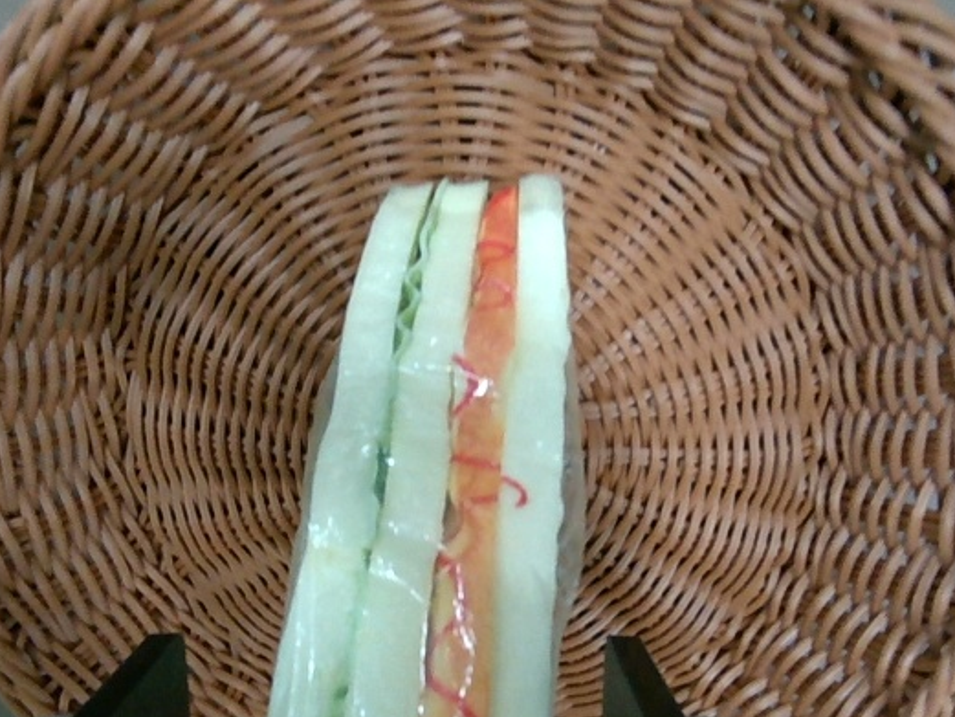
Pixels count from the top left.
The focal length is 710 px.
Query: Locate the basket and estimate the distance from the camera (cm).
Result: (x=103, y=338), 21.8 cm
Query: Find the sandwich. Give the pixel, then the depth in cm.
Result: (x=450, y=481), 13.8 cm
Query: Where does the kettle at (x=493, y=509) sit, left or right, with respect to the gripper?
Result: This photo doesn't show any kettle.
